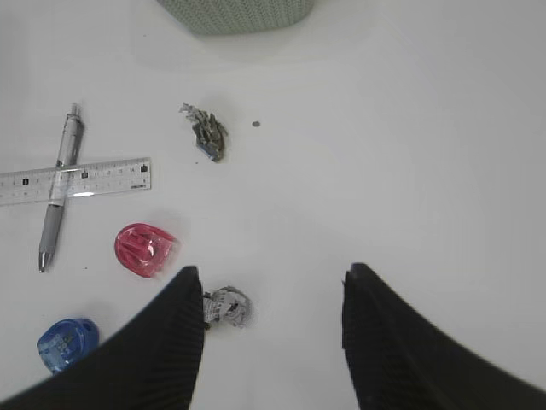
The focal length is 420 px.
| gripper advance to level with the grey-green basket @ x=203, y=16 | 0.269 metres |
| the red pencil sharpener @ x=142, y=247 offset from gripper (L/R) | left by 0.097 metres |
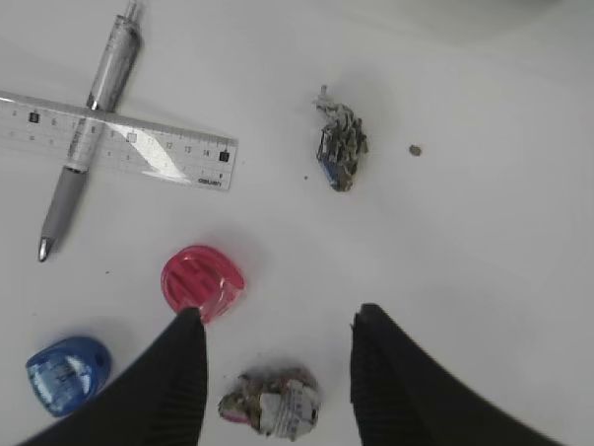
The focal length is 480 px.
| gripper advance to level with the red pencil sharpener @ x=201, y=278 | 0.123 metres |
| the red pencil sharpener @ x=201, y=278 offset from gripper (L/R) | left by 0.038 metres |
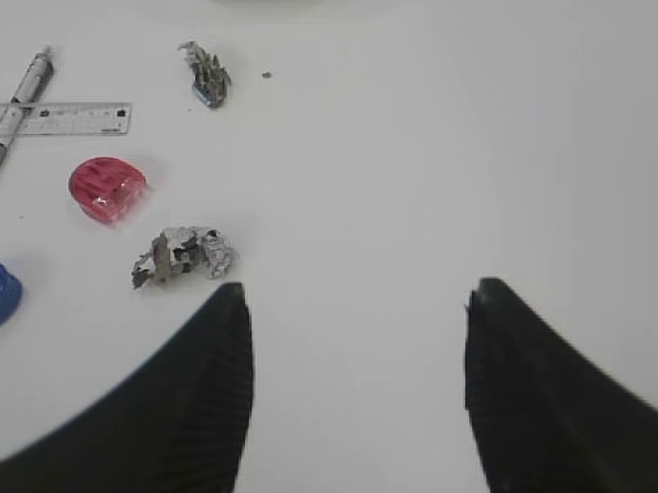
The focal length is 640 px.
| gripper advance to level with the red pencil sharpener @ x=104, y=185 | 0.260 metres |
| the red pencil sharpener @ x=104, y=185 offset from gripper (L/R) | left by 0.150 metres |
